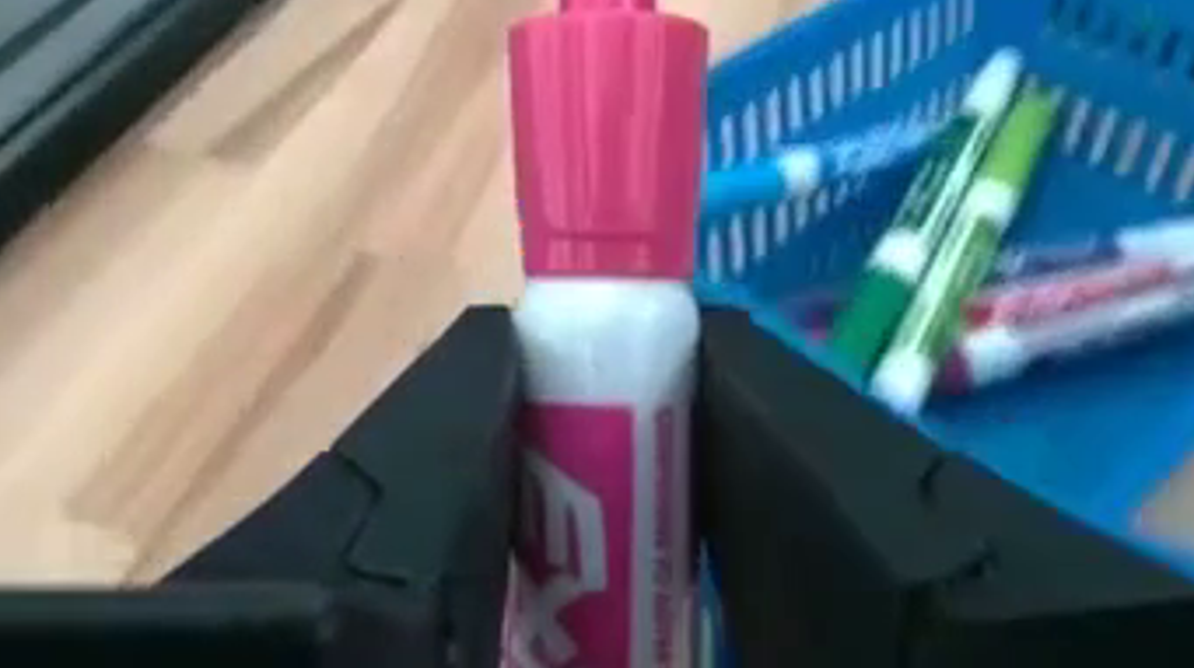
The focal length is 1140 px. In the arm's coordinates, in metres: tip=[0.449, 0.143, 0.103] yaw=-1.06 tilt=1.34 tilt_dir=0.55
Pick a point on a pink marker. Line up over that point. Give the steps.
Pink marker: at (600, 243)
Where the gripper would land: (609, 365)
Offset right in the image ≈ 0.001 m
Offset up in the image ≈ -0.007 m, ignoring height (the point only appears above the landing spot because of the viewpoint)
Image right, in the arm's axes = (cos(yaw), sin(yaw)) = (cos(-1.06), sin(-1.06)) = (0.489, -0.872)
Image up, in the arm's axes = (-sin(yaw), cos(yaw)) = (0.872, 0.489)
Move = offset right · image right + offset up · image up = 0.001 · (0.489, -0.872) + (-0.007) · (0.872, 0.489) = (-0.006, -0.004) m
Target = tip + move = (0.449, 0.143) + (-0.006, -0.004) = (0.443, 0.139) m
Length of the move = √((-0.006)² + (-0.004)²) = 0.007 m
Lined up already (within 0.02 m)? 0.007 < 0.02, so yes
